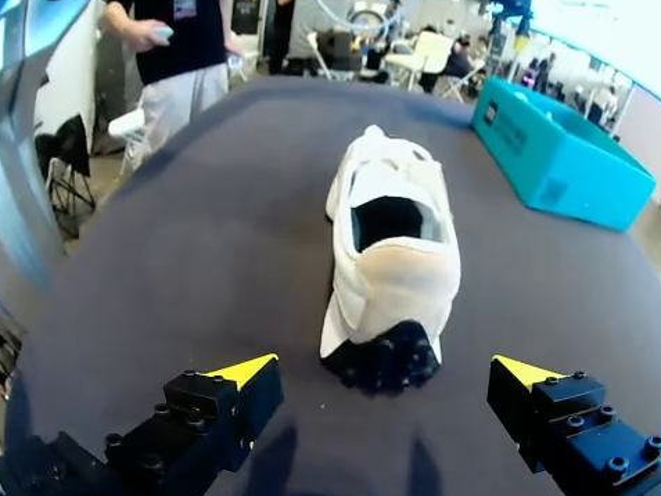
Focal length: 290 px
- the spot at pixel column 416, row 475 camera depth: 14.7 centimetres
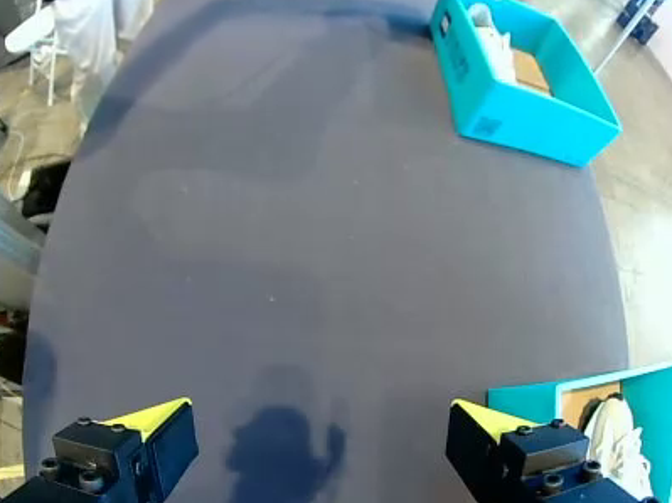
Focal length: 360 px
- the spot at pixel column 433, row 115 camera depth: 57.0 centimetres
